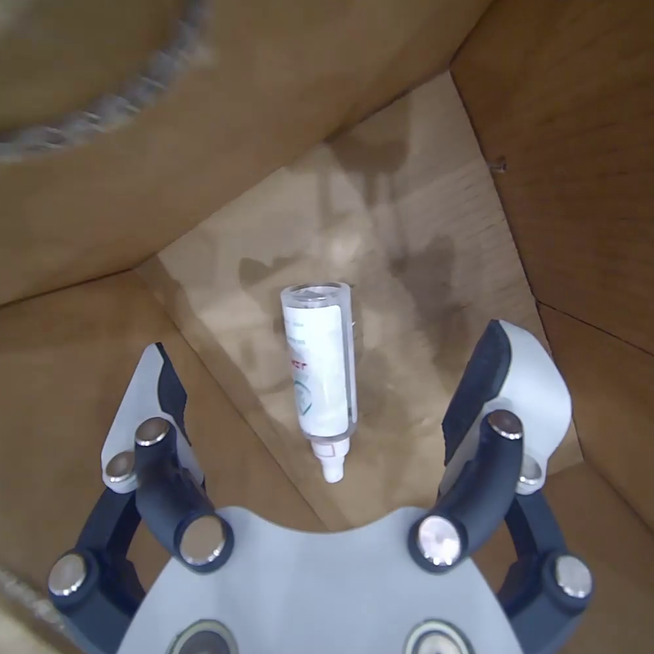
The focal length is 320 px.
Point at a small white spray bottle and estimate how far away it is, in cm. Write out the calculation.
Location: (319, 372)
Edges: (294, 386), (355, 381)
Size in pixels = √((355 - 294)² + (386 - 381)²) = 61 px
True size ≈ 3.7 cm
Depth = focal length × true size / size in pixels = 320 × 3.7 / 61 = 19.4 cm
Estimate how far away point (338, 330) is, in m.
0.176
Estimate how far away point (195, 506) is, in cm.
6.8
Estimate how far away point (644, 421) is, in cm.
14.7
